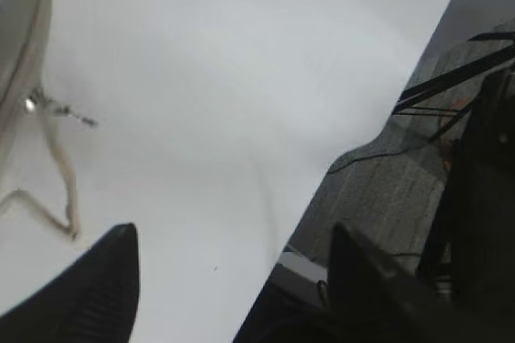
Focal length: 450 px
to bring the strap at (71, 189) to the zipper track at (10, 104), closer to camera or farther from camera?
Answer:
closer
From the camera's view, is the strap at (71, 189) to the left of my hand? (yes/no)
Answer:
yes
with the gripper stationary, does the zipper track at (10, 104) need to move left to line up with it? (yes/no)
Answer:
no
